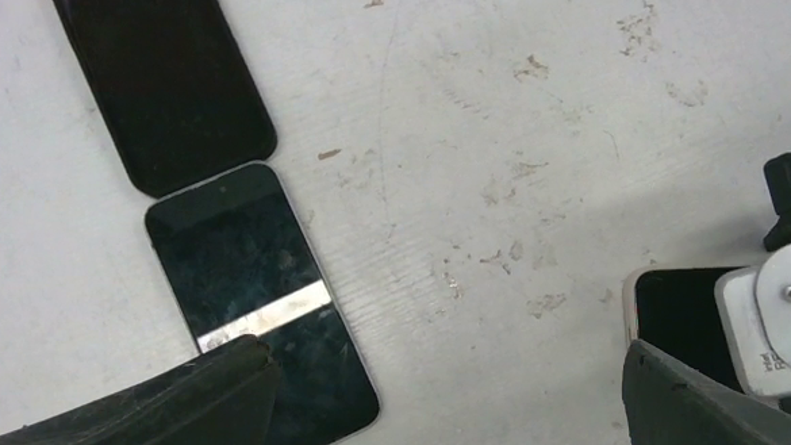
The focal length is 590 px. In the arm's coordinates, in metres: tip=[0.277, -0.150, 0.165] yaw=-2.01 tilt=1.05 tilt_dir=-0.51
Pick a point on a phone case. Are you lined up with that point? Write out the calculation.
Phone case: pixel (149, 33)
Where the gripper would land, going straight down: (419, 365)
Offset right in the picture ≈ -0.146 m
Offset up in the picture ≈ 0.172 m
Picture right, in the arm's axes = (cos(yaw), sin(yaw)) = (cos(-2.01), sin(-2.01)) = (-0.425, -0.905)
Picture up, in the arm's axes = (-sin(yaw), cos(yaw)) = (0.905, -0.425)
Move = offset right × picture right + offset up × picture up = -0.146 × (-0.425, -0.905) + 0.172 × (0.905, -0.425) = (0.218, 0.059) m
New position = tip + move = (0.277, -0.150) + (0.218, 0.059) = (0.495, -0.091) m
Distance to move = √(0.218² + 0.059²) = 0.226 m
Lined up (within 0.02 m)? 0.226 ≥ 0.02, so no
